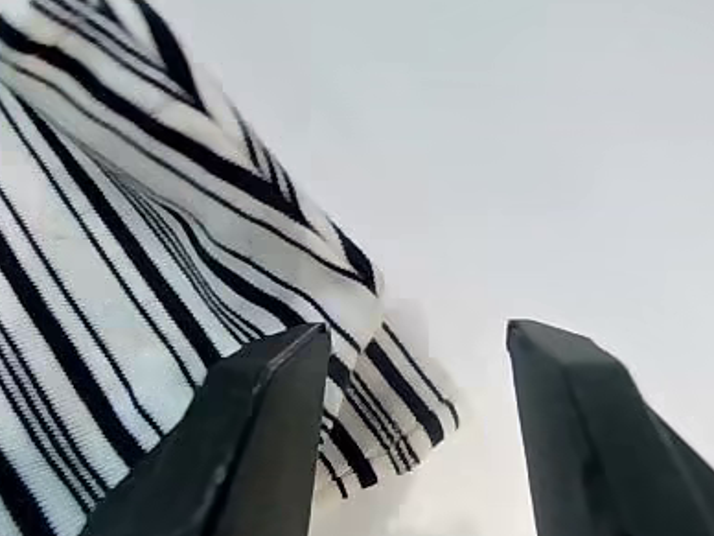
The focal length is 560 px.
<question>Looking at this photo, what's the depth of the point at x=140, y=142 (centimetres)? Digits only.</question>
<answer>14.1</answer>
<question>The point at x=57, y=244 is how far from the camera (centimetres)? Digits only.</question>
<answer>13.6</answer>
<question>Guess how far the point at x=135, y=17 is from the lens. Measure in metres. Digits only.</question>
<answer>0.145</answer>
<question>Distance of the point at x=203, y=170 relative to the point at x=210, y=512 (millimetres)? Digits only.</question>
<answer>97</answer>
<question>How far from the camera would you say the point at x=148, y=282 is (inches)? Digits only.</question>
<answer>5.3</answer>
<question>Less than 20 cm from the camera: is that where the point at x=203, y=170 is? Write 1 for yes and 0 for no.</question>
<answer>1</answer>
